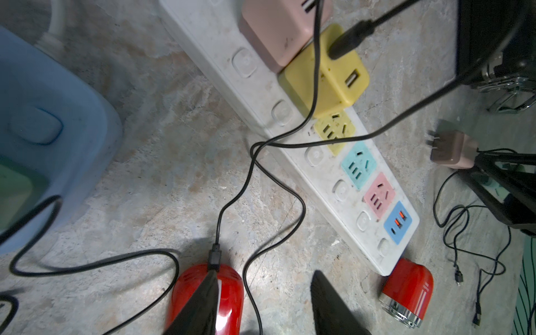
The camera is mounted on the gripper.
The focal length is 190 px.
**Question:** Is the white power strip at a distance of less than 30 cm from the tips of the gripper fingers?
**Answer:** yes

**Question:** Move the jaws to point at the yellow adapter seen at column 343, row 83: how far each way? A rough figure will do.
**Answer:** 4 cm right, then 8 cm up

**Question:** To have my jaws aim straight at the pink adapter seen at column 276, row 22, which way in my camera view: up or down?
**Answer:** up

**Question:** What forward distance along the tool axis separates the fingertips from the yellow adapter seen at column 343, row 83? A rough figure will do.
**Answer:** around 5 cm

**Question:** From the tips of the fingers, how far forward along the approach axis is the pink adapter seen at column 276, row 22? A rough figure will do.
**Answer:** around 6 cm

